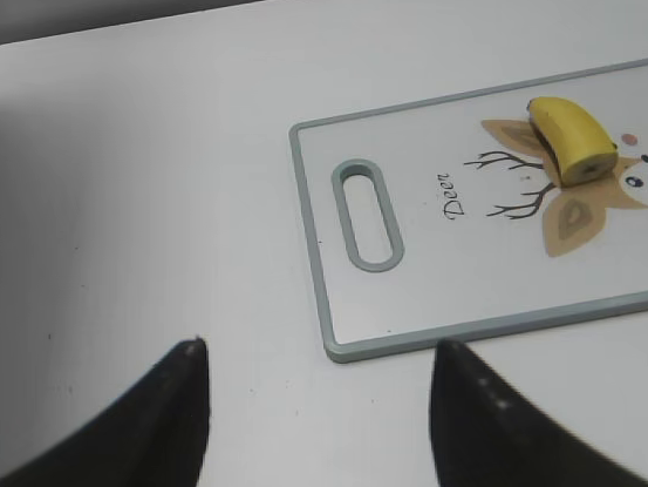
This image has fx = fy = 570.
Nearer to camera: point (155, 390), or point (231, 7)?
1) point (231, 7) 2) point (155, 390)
2
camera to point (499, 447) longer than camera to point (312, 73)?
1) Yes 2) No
2
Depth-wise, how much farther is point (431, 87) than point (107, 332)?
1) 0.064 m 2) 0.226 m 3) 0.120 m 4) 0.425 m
3
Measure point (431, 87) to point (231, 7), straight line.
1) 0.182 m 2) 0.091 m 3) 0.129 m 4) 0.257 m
4
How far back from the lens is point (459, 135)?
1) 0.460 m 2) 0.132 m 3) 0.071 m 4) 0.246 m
1
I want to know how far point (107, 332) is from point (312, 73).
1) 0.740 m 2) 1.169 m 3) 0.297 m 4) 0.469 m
3
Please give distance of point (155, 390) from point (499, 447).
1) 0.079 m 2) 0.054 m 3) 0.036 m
2
